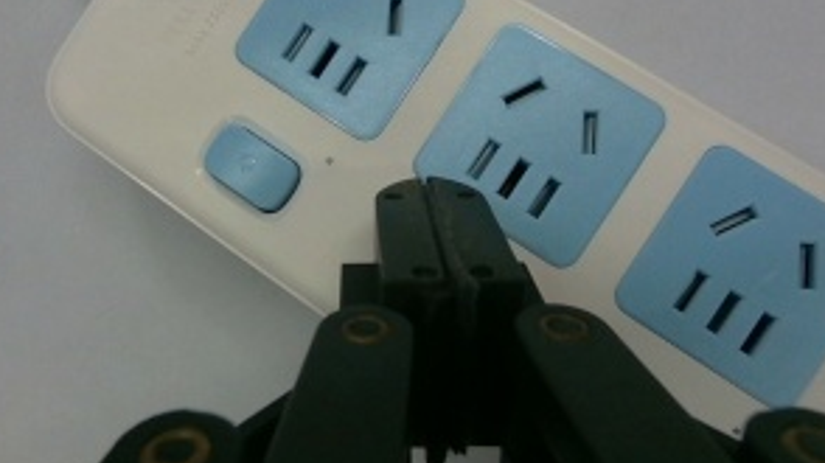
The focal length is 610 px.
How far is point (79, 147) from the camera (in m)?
0.154
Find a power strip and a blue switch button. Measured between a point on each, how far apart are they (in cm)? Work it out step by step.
Power strip: at (147, 7), depth ≈ 12.4 cm
Blue switch button: at (253, 161), depth ≈ 11.6 cm
Difference in the image plane ≈ 3.9 cm
Depth difference = 12.4 − 11.6 = 0.8 cm
Total distance = √(difference in the image plane² + depth difference²) = √(3.9² + 0.8²) = 4.0 cm
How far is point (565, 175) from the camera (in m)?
0.108
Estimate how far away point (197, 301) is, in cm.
14.6
